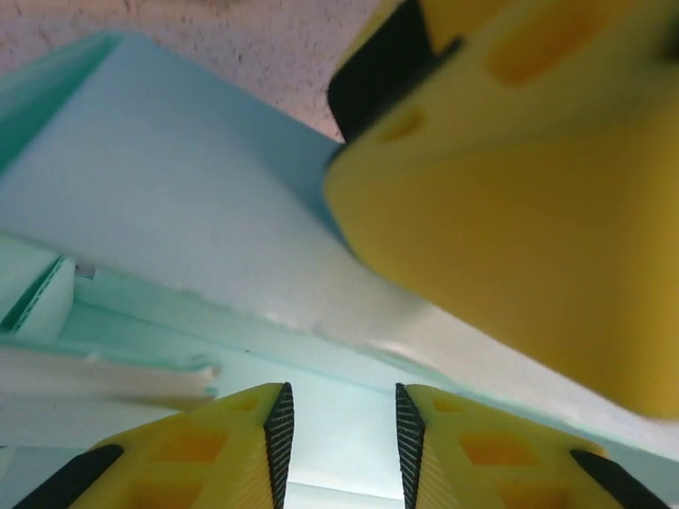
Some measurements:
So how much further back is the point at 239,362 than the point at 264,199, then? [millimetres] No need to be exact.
96mm.
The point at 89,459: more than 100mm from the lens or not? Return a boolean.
False
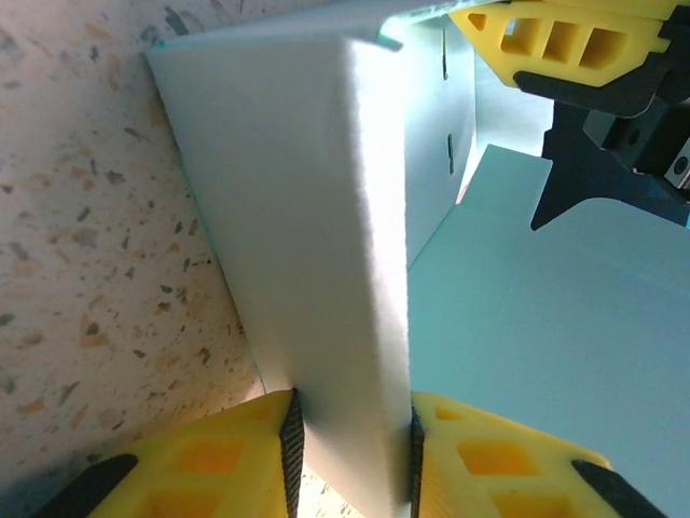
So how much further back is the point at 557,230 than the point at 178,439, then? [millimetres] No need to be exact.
113mm.
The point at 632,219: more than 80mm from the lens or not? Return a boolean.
True
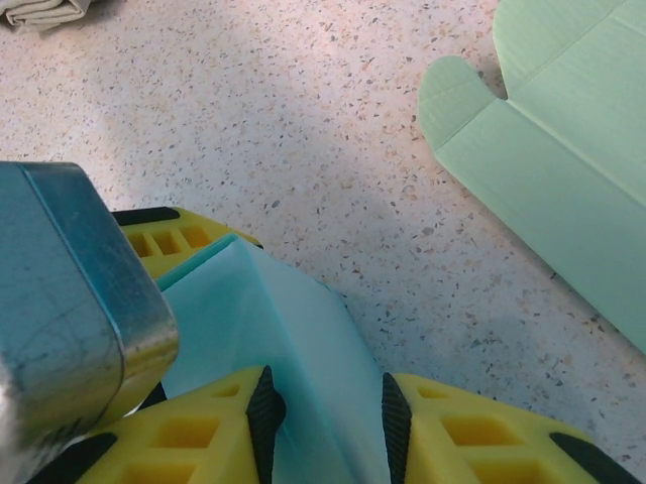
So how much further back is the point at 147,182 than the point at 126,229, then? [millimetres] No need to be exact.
133mm.
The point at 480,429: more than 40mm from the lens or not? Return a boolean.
True
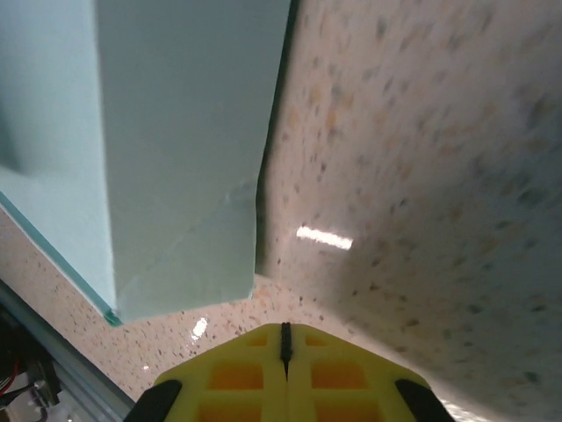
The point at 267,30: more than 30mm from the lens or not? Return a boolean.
True
